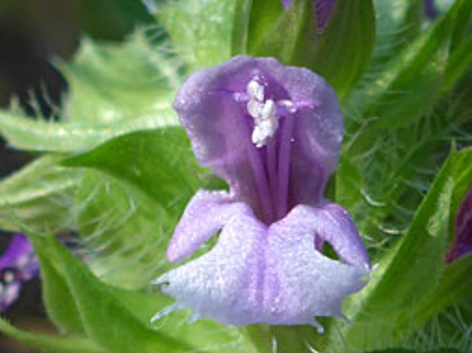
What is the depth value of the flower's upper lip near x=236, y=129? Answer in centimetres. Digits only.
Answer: 7.7
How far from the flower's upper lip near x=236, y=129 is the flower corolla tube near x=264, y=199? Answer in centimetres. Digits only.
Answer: 0.3
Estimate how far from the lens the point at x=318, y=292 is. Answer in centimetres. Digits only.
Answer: 7.1
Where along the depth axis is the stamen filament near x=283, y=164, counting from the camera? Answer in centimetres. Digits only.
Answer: 7.8
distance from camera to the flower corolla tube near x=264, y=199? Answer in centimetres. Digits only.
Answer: 7.8
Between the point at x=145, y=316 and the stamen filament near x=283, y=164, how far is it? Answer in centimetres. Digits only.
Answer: 1.1
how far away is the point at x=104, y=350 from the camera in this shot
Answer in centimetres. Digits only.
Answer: 8.2
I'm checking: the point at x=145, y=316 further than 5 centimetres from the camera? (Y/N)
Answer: Y
